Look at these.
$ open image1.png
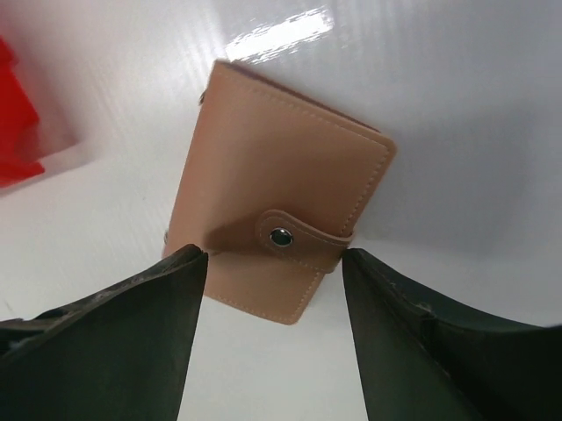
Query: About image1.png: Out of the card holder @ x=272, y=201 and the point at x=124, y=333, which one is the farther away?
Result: the card holder @ x=272, y=201
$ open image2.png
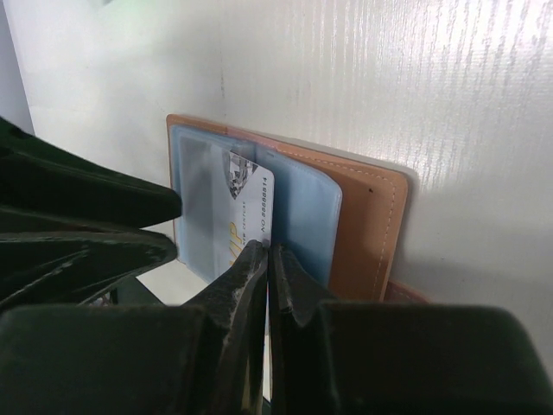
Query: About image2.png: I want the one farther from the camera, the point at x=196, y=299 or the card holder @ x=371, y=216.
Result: the card holder @ x=371, y=216
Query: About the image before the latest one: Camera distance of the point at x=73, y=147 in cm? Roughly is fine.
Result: 18 centimeters
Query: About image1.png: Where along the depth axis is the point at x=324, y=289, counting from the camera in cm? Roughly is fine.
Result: 19 centimeters
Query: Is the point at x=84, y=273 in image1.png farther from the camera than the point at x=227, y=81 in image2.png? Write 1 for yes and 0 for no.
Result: 1
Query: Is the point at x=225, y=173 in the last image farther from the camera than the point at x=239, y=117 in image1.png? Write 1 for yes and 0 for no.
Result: 1
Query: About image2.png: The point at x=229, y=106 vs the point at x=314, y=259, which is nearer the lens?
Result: the point at x=314, y=259
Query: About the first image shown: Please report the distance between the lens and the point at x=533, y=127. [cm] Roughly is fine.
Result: 14 centimeters
